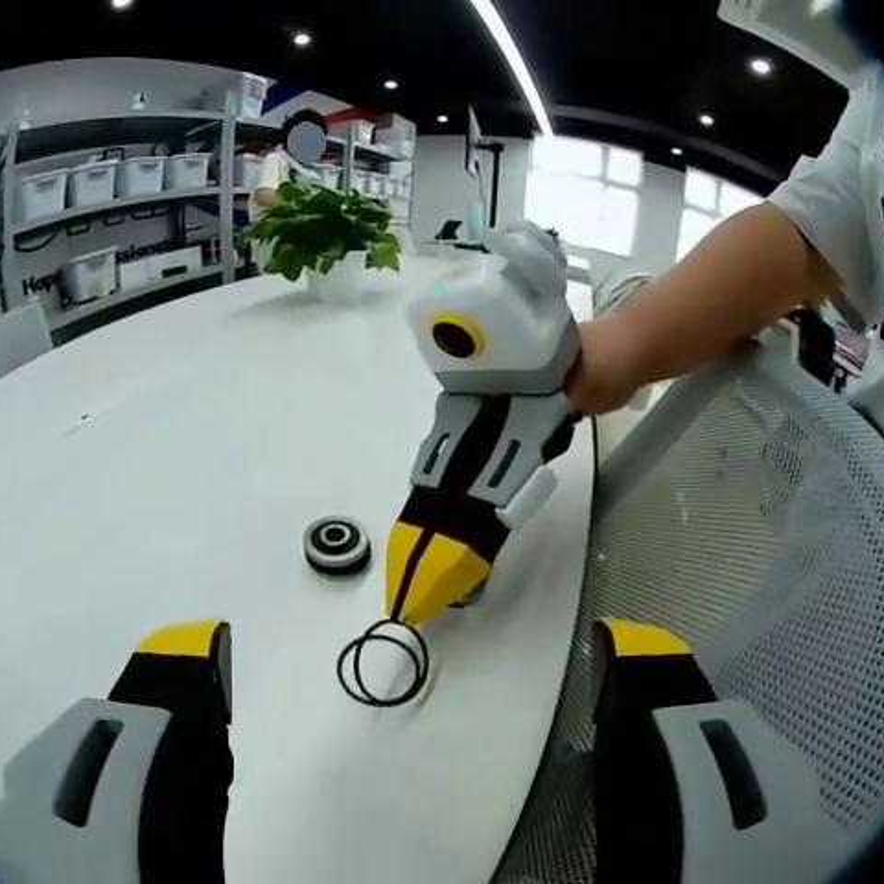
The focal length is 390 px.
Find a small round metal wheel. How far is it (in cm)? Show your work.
Pixel: (337, 551)
Endpoints: (304, 546), (369, 546)
Apparent size = 369 - 304 = 65 px
Physical size ~ 4.1 cm
Depth = focal length * physical size / apparent size = 390 * 4.1 / 65 = 24.6 cm
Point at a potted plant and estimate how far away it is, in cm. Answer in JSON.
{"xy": [330, 234], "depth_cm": 73.3}
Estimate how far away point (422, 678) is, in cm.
18.1
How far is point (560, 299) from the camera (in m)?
0.17
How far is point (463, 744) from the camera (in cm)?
15.1
